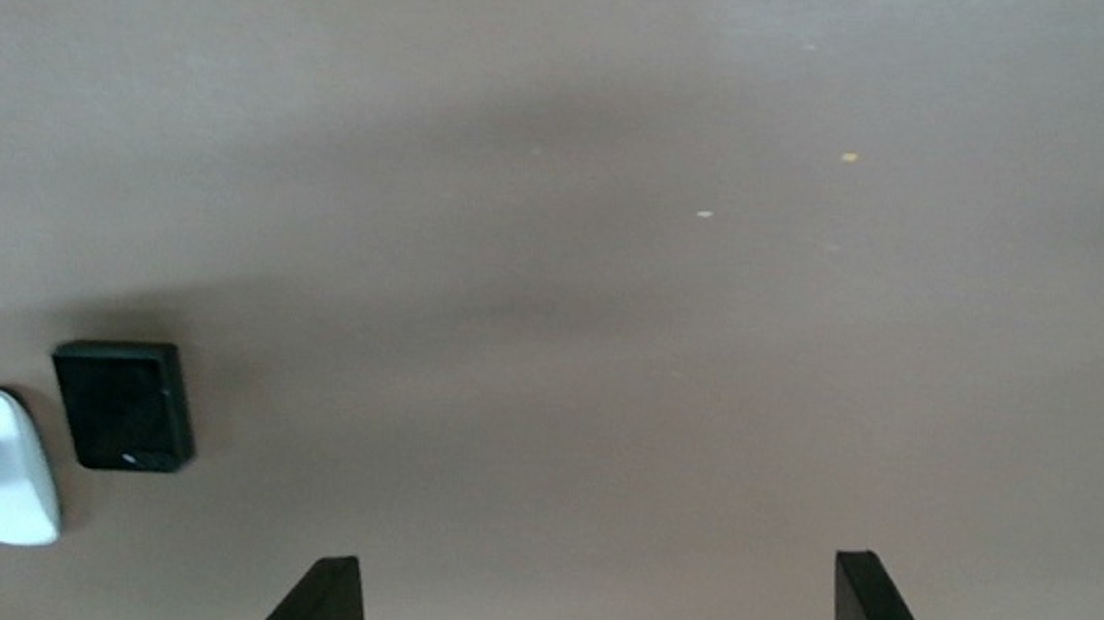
grip width for the phone at pixel [125, 405]: 7.6 cm
the mouse at pixel [15, 471] camera depth: 51.8 cm
the phone at pixel [125, 405] depth from viewpoint: 49.1 cm
